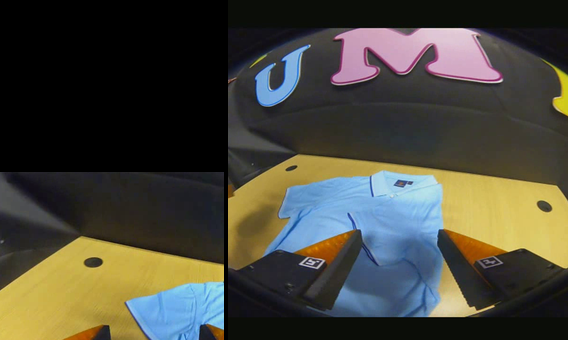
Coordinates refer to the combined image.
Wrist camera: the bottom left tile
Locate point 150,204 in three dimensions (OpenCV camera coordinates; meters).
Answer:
(0.090, -0.141, 0.423)

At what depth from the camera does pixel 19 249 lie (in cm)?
61.8

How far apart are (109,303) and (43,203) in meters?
0.411

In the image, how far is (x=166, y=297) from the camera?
0.375 metres

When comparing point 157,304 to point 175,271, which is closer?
point 157,304

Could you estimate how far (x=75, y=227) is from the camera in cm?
60.1

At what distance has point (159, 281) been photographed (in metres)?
0.426

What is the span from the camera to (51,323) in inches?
12.54

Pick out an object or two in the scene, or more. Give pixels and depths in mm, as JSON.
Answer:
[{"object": "wooden table", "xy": [66, 304], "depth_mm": 367}]

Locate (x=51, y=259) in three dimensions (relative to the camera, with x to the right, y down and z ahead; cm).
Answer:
(-18.5, 1.3, 53.4)

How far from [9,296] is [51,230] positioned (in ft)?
1.013

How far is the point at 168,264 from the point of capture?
0.487m

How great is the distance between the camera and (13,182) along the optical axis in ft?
1.697

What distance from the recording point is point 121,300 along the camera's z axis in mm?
373

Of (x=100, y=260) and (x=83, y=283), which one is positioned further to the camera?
(x=100, y=260)

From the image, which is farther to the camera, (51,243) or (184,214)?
(51,243)

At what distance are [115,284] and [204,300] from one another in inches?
8.10

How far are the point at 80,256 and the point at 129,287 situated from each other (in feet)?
0.664
